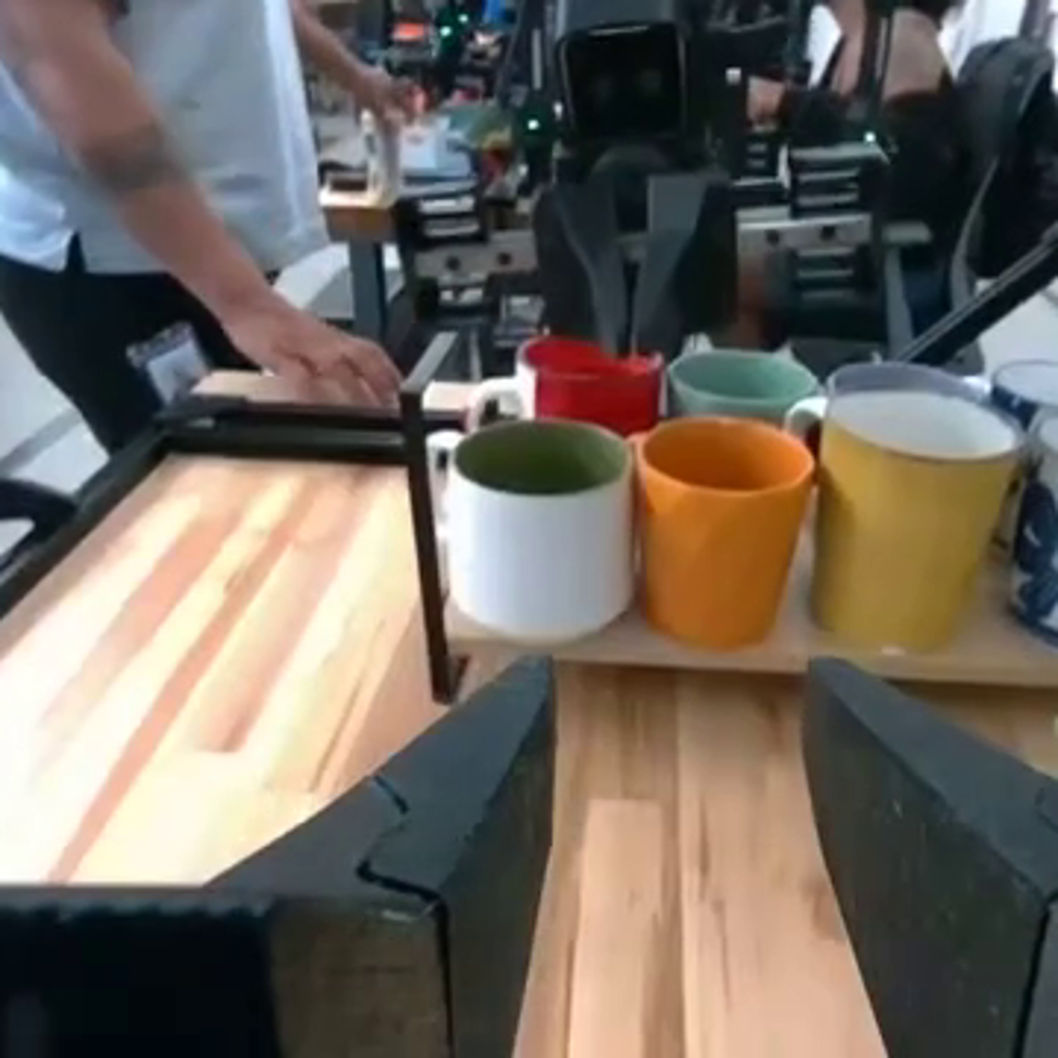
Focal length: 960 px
[request] The yellow mug seen at [924, 451] is the destination. Which way should the orange mug seen at [695, 530] be pushed: left or right?
[reply] right
[request] In the wrist camera image, does the white mug seen at [504, 456] need to be moved right or left to be at the orange mug seen at [695, 530]?
[reply] right
[request] If the fingers spread to 200 mm, is the orange mug seen at [695, 530] too wide for them? Write 1 for yes and 0 for no.
[reply] 0
[request] Left or right: which way does the yellow mug seen at [924, 451] travel to reach the red mug seen at [577, 383] in this shot?
[reply] left
